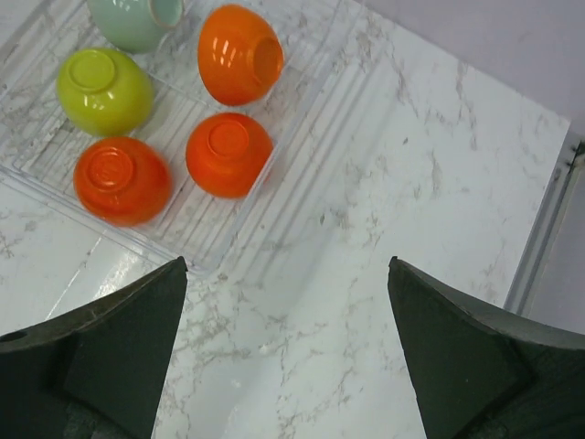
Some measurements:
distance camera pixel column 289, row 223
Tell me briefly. About 479mm from the camera.
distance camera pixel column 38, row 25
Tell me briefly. About 497mm from the camera.
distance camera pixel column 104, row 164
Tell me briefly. About 390mm from the camera.
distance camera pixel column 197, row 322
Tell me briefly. About 441mm from the camera.
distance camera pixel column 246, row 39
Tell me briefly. About 396mm from the camera.
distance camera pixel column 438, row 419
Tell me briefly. About 102mm from the camera.
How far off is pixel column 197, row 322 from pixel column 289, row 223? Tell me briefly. Roughly 170mm in a straight line.
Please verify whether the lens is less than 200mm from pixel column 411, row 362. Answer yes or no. Yes
